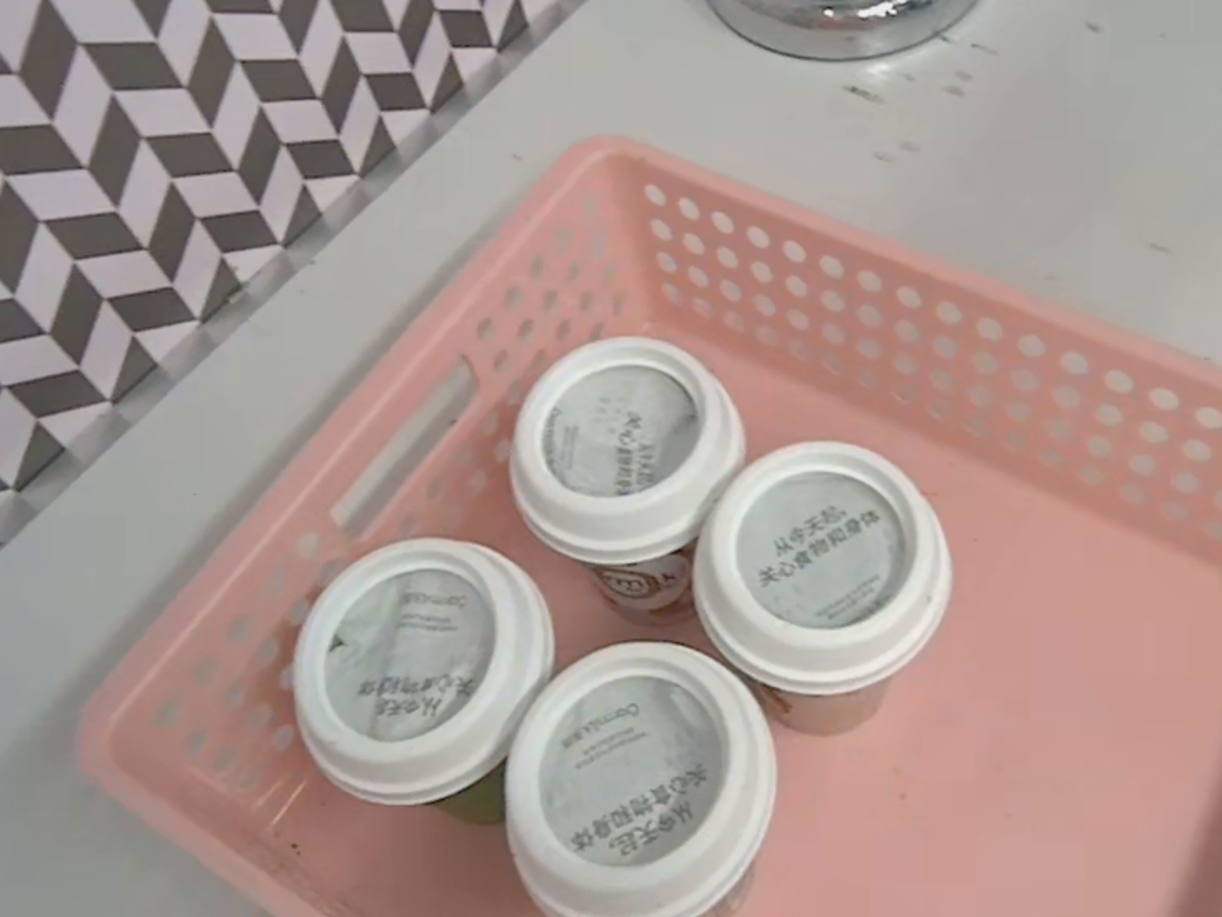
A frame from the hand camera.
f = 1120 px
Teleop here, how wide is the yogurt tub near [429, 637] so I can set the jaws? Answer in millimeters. About 69 mm, judging by the image.
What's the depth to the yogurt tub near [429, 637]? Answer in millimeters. I'd say 321 mm.
